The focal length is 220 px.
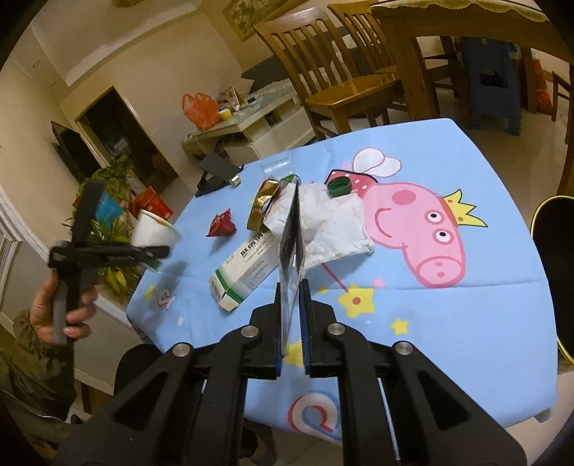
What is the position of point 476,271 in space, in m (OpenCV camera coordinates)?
(0.155, 0.034, 0.132)

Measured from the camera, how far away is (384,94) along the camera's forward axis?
26.87 inches

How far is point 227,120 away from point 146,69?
2.454m

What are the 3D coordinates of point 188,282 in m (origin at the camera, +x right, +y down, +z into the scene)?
(-0.156, 0.079, 0.308)

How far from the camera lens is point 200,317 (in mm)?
246

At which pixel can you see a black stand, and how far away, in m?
(215,176), 0.483 m

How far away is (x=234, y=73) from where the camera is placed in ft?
9.776

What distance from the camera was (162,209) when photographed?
1.931m

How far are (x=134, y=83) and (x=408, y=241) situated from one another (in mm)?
3839

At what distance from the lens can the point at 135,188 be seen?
240.5cm

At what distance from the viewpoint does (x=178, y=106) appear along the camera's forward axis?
2.711 m

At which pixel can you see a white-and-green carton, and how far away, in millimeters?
(248, 265), 233 millimeters

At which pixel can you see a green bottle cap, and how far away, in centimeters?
[339, 187], 27.3 centimeters

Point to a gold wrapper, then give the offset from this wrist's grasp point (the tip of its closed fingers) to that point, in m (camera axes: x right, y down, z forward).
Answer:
[262,204], offset (-0.031, -0.065, 0.114)

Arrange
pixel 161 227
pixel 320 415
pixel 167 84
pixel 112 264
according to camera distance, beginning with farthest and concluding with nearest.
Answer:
pixel 167 84
pixel 161 227
pixel 112 264
pixel 320 415

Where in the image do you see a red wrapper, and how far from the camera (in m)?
(221,224), 0.315 m

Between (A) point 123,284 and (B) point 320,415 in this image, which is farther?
(A) point 123,284

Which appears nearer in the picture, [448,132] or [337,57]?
[448,132]

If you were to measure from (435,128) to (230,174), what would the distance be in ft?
1.463

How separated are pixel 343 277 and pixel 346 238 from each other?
0.036m

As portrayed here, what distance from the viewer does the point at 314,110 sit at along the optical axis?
0.917 meters

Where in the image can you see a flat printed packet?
[292,244]

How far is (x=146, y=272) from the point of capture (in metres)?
0.402
